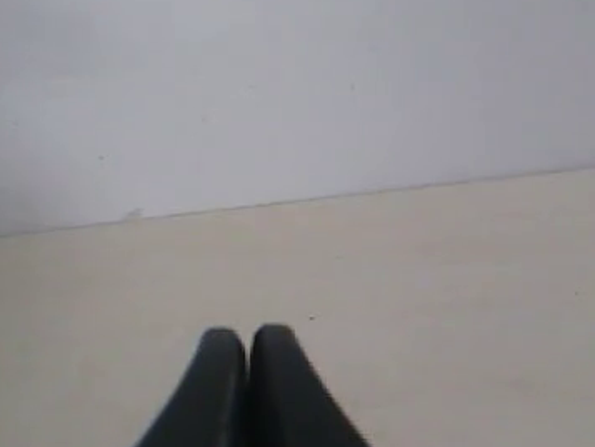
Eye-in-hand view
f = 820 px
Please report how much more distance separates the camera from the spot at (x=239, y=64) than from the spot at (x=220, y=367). 21.6 in
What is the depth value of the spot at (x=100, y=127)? 27.0 in
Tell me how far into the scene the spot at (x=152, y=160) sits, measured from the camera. 27.7 in
